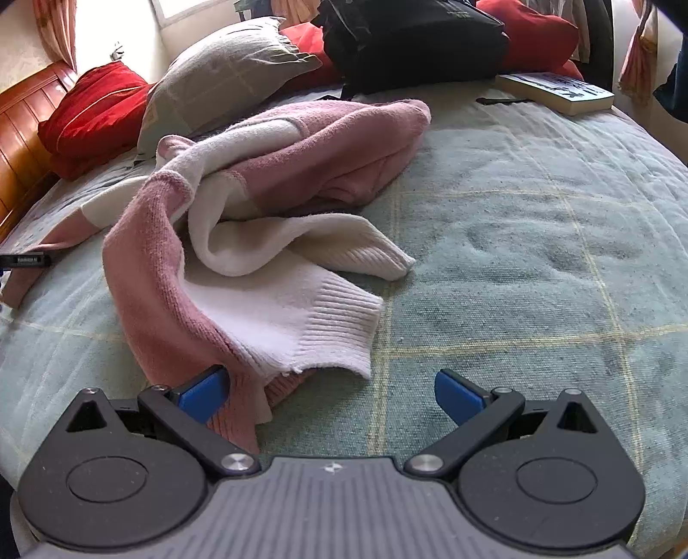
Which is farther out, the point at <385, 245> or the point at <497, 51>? The point at <497, 51>
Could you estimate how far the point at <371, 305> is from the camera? 18.0 cm
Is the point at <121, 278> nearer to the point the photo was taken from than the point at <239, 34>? Yes
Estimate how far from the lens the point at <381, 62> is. 43.5 cm
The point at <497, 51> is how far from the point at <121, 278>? 66.8 cm
